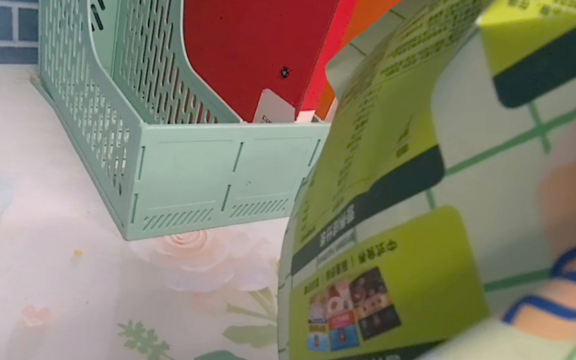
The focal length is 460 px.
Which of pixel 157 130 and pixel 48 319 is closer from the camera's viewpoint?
pixel 48 319

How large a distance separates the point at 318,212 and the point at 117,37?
1.498 feet

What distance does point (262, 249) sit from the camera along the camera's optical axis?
15.29 inches

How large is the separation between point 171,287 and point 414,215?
243 millimetres

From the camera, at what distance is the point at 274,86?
0.401 metres

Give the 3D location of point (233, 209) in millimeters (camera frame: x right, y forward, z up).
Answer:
(-49, 393, -26)

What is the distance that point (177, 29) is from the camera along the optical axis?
1.383ft

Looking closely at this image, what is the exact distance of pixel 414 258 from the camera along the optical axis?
0.110 m

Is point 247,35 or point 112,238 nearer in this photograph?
point 112,238

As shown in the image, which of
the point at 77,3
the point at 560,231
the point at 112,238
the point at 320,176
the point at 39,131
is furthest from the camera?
the point at 39,131

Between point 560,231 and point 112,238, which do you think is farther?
point 112,238

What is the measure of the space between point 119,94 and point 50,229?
10.5 cm

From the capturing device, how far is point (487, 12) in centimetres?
11.3

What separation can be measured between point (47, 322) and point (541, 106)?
26.8 cm

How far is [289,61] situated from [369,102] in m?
0.253

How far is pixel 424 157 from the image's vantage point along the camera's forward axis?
0.114 m

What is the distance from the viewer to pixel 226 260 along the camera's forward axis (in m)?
0.362

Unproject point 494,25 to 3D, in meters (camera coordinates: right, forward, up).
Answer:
(0.043, 0.110, 0.030)

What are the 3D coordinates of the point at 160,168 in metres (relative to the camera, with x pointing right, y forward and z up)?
(-0.092, 0.324, 0.006)

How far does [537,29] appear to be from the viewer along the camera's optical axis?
104mm

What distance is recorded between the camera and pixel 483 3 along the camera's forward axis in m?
0.126

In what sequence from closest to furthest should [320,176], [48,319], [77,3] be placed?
[320,176]
[48,319]
[77,3]

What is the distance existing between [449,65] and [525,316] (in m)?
0.064
